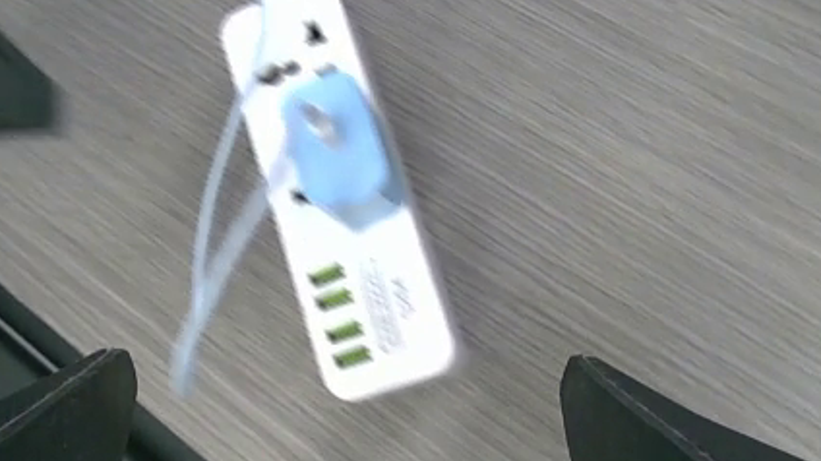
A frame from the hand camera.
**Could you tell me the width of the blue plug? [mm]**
29

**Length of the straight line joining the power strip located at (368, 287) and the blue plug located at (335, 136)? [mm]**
61

